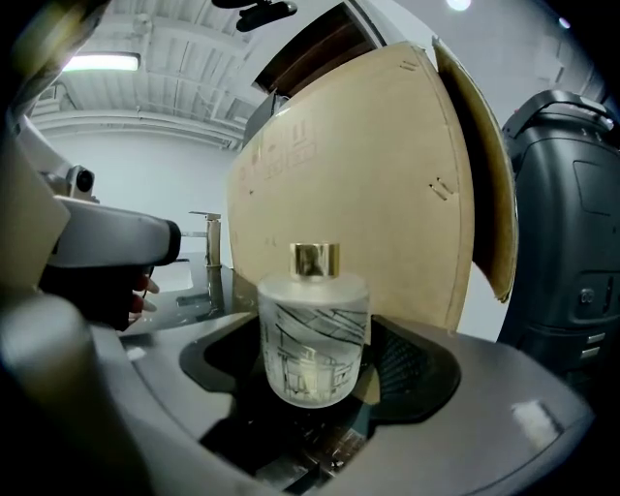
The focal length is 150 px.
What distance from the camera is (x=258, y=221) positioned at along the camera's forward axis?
251 millimetres

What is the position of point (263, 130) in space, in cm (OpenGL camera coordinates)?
(-8.5, 19.6, -20.6)

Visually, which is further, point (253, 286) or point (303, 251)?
point (253, 286)

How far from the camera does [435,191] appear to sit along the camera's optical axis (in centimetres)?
8.6

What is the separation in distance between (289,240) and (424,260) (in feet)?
0.516

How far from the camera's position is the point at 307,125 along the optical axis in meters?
0.146

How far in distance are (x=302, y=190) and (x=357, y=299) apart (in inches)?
5.63

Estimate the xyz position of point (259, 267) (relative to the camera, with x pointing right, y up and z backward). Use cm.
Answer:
(-10.8, -4.6, -27.7)

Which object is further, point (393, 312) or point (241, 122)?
point (241, 122)

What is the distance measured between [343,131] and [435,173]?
9.3 centimetres

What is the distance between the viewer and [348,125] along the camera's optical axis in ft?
0.383

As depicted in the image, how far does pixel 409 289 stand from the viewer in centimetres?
10.7

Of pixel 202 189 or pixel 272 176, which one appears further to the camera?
pixel 202 189

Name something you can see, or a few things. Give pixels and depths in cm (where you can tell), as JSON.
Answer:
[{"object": "gold cap", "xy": [315, 261], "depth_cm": 6.5}, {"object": "bottle", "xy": [312, 334], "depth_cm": 5.4}, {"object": "dark grey container", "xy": [567, 224]}, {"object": "large cardboard box", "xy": [368, 195], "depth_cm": 11.9}]

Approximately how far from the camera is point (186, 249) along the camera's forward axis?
5.703 feet

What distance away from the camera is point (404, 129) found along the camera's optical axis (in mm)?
88

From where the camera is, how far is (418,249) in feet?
0.328

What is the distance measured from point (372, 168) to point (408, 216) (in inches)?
2.01
